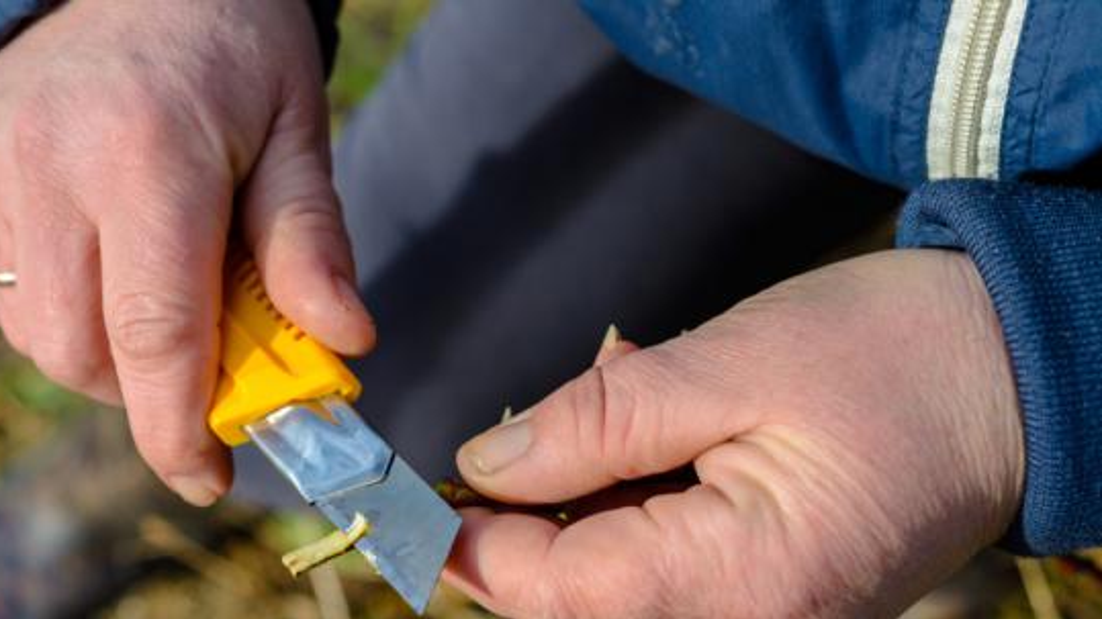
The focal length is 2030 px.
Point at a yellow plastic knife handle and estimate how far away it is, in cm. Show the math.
Pixel: (266, 358)
Edges: (232, 250), (281, 407)
Size in the image = sqrt((281 - 232)^2 + (407 - 250)^2) = 164 px
Real size: about 3.3 cm
Depth = focal length * real size / size in the image = 2030 * 3.3 / 164 = 40.8 cm
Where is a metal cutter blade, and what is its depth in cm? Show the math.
Pixel: (364, 491)
Edges: (281, 409), (440, 573)
Size in the image = sqrt((440 - 281)^2 + (573 - 409)^2) = 228 px
Real size: about 4.3 cm
Depth = focal length * real size / size in the image = 2030 * 4.3 / 228 = 38.3 cm
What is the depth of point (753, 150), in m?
0.508
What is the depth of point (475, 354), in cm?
51.8
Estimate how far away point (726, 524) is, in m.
0.359
